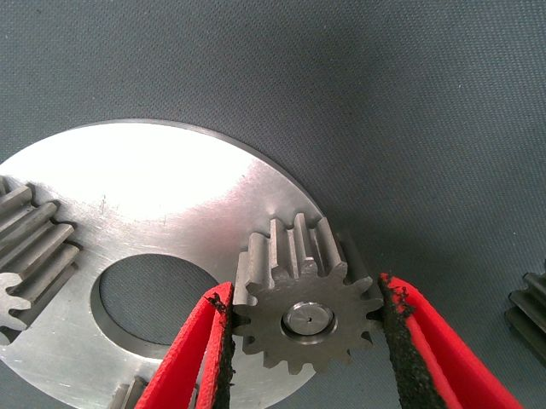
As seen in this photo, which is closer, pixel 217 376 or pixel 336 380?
pixel 217 376

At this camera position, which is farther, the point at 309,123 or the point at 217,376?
the point at 309,123

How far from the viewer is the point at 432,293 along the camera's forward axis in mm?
133

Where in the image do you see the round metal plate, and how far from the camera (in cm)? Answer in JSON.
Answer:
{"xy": [161, 191], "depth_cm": 10.1}

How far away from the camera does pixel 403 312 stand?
3.00 inches

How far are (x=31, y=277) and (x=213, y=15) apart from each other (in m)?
0.088

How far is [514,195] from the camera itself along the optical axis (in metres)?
0.117

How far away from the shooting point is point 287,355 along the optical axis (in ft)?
0.301

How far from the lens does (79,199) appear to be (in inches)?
3.98

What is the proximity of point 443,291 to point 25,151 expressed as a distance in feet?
0.510

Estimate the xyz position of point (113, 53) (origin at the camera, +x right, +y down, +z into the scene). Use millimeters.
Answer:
(-46, -41, 92)

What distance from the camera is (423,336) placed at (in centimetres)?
7.1

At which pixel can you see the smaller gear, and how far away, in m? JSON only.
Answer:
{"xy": [304, 299], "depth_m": 0.083}

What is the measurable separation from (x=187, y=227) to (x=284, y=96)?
0.170 ft

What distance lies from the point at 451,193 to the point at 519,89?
38 mm

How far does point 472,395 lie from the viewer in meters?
0.059

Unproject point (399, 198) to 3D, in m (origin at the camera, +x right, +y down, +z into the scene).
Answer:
(0.043, 0.000, 0.115)

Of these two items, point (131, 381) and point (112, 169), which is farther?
point (131, 381)

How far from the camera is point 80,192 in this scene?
0.329 ft
